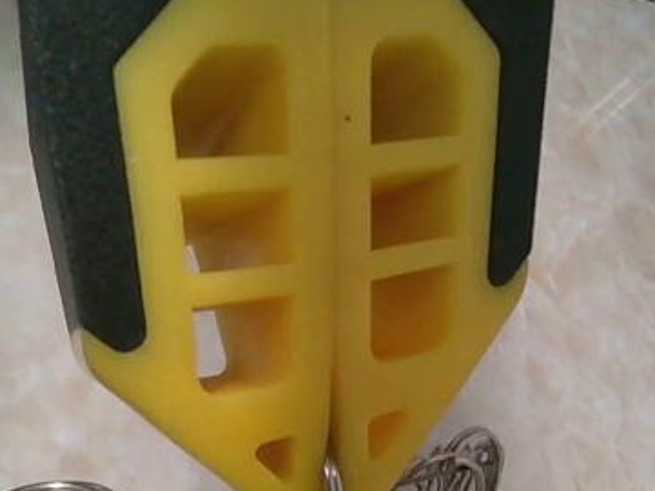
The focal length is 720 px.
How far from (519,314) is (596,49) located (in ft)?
1.03

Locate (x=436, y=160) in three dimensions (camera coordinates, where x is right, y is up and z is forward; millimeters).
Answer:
(11, 9, 76)

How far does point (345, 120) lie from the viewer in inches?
2.78

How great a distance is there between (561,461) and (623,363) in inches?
3.88

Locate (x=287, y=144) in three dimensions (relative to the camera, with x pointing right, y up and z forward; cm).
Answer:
(-0.4, 0.9, 6.9)

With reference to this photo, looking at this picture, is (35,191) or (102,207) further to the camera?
(35,191)

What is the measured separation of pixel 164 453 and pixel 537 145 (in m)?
0.28

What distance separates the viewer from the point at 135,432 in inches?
12.55

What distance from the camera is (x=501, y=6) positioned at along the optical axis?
0.07 meters

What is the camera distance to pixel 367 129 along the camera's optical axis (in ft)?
0.24

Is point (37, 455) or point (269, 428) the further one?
point (37, 455)

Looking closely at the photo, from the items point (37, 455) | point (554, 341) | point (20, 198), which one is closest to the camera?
point (37, 455)

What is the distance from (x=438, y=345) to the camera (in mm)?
82

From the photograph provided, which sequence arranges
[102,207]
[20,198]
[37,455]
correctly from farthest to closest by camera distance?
[20,198] > [37,455] > [102,207]

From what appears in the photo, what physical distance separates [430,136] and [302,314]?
25 mm

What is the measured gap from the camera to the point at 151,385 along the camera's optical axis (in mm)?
68

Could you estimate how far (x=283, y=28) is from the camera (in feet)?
0.22

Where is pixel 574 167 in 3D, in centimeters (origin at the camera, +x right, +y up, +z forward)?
(18.8, 5.9, 55.5)

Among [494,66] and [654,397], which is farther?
[654,397]

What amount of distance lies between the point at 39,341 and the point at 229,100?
282 mm

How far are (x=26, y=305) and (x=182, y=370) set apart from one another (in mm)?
288

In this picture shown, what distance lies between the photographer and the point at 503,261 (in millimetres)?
83

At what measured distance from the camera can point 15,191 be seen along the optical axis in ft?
1.16
